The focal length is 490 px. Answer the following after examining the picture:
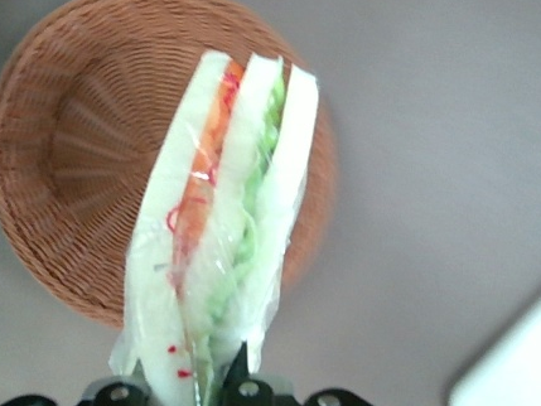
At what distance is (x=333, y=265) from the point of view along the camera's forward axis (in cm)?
45.9

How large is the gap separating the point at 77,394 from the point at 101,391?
459mm

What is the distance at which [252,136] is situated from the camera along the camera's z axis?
15.9 cm

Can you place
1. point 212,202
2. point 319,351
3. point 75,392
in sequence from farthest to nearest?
point 75,392 > point 319,351 > point 212,202

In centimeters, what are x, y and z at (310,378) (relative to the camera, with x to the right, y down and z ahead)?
(4.0, 17.3, 48.5)

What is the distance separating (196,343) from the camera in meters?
0.13

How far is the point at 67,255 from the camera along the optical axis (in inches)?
17.75

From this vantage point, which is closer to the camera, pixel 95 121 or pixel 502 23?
pixel 502 23

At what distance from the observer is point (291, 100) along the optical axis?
17.6cm

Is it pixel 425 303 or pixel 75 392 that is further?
pixel 75 392

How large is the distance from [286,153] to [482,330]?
37.8cm

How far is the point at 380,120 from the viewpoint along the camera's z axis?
42.7 centimetres

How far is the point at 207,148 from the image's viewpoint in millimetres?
153

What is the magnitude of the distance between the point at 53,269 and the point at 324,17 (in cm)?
32.7

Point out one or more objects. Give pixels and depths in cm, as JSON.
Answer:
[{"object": "basket", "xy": [66, 154], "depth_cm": 45.1}, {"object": "sandwich", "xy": [223, 228], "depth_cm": 14.2}]

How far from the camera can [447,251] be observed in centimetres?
44.6

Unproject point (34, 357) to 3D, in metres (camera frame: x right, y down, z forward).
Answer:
(-0.248, 0.162, 0.509)
